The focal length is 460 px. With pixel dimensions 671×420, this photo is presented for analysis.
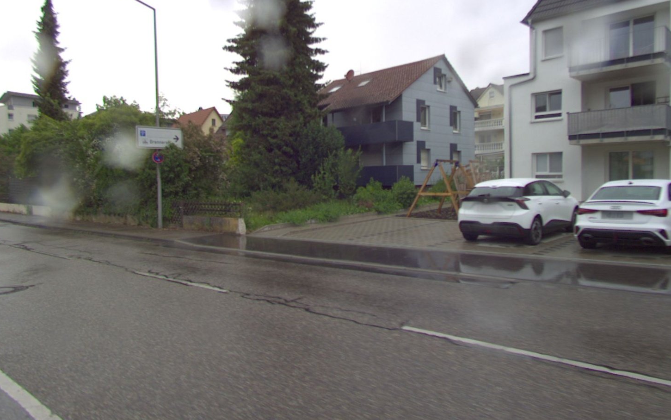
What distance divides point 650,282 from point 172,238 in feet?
41.0

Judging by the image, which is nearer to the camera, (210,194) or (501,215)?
(501,215)

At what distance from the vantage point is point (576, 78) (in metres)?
20.8

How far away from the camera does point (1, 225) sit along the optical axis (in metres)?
24.3

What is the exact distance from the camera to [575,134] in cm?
1967

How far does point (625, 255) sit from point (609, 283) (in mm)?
600

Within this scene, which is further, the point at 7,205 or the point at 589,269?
the point at 7,205

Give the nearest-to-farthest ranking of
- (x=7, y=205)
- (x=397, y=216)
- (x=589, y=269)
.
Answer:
(x=589, y=269) < (x=397, y=216) < (x=7, y=205)

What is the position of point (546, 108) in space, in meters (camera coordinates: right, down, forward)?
(11.33, -5.31, 25.03)

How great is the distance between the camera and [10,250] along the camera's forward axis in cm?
1279

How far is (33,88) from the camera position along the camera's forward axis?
112 feet

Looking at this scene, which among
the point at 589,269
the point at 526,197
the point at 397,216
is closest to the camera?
the point at 589,269

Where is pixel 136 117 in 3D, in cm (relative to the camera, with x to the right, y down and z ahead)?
(-1158, -519, 2618)

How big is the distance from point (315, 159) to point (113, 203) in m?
9.59

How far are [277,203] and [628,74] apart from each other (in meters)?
15.9

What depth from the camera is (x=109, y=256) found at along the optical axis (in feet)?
36.7

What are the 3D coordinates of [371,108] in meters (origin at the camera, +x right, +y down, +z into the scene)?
(2.38, -6.63, 30.89)

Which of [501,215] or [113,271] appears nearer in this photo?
[501,215]

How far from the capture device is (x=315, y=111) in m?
22.7

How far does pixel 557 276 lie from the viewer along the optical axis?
32.3ft

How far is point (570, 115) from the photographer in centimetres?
2121

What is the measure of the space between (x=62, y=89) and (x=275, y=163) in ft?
73.5

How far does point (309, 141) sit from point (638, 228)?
1560cm
